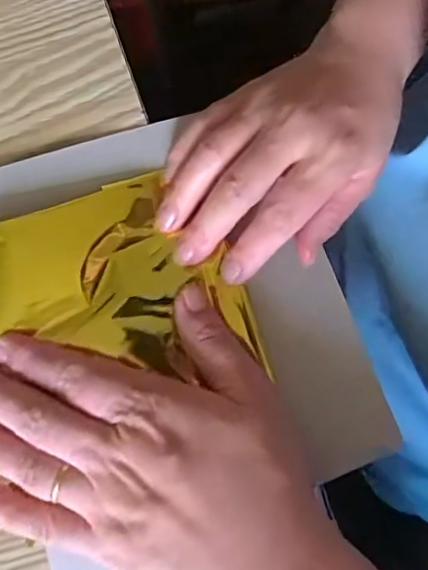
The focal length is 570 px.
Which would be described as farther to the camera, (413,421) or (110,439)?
(413,421)

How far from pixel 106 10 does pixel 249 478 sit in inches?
10.02

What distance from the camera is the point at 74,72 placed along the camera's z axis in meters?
0.307

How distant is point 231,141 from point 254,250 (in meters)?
0.053

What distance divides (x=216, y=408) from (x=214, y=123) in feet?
0.420

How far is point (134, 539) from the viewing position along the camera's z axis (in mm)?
254

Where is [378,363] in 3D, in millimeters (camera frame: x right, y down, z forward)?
(109, 46, 386)

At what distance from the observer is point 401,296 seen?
14.15 inches

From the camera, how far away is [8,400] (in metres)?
0.263

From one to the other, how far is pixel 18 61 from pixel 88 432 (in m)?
0.200

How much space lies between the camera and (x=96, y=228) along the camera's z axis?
291mm

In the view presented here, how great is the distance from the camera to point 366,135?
256 mm

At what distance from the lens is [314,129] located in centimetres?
24.8

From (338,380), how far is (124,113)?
182 millimetres

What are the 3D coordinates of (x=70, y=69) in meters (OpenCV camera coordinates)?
(-0.082, -0.123, 0.308)

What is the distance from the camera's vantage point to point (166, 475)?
0.246m

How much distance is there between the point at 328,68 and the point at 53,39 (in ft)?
0.526

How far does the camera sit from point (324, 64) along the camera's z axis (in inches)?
10.56

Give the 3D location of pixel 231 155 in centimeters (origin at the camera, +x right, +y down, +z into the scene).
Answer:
(0.8, -6.3, 26.3)
